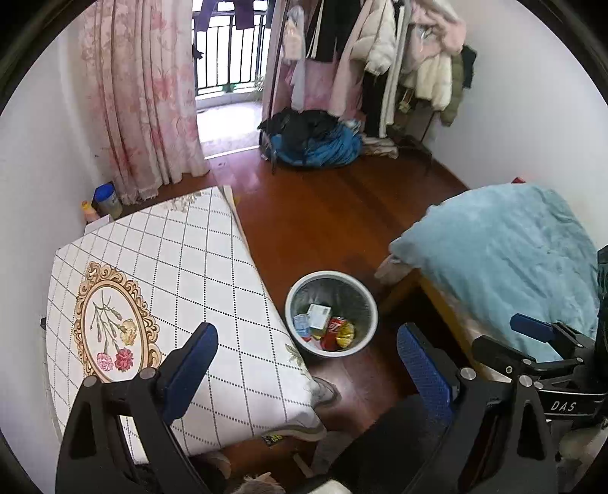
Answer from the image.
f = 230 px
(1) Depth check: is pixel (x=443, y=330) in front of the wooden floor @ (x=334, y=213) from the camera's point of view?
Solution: yes
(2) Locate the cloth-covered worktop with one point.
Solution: (x=171, y=289)
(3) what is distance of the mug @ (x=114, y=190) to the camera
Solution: mug not found
